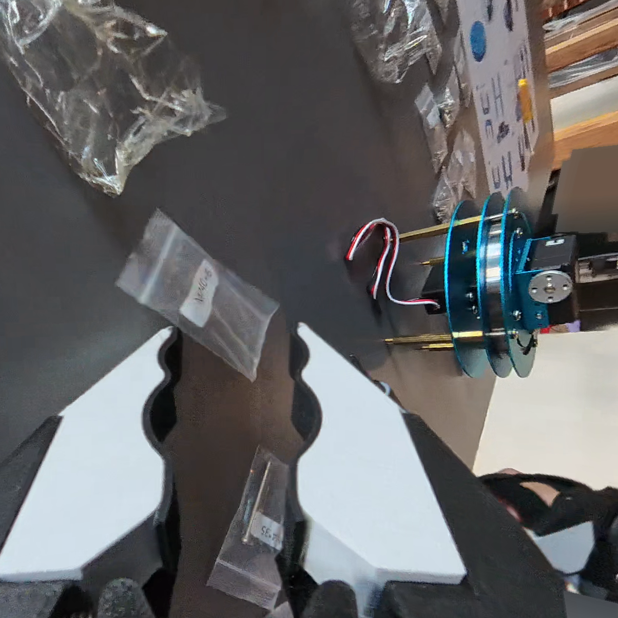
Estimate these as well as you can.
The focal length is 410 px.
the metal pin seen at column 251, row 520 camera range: 17 centimetres
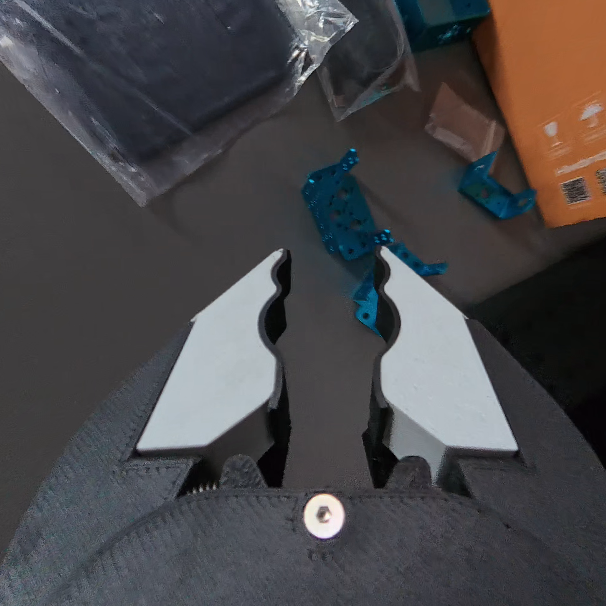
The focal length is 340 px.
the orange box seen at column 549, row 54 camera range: 18 centimetres
